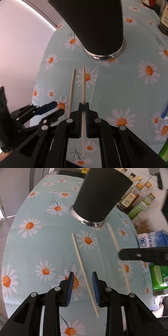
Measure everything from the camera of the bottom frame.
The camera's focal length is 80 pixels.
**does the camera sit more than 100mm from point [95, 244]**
Yes

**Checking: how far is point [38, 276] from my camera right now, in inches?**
4.8in or so.

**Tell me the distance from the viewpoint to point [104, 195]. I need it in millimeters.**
Around 135mm.

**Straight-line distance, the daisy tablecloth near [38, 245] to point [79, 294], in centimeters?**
Around 12.6cm.

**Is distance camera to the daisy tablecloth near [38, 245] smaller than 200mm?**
Yes

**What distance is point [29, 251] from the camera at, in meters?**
Estimated at 0.132m.

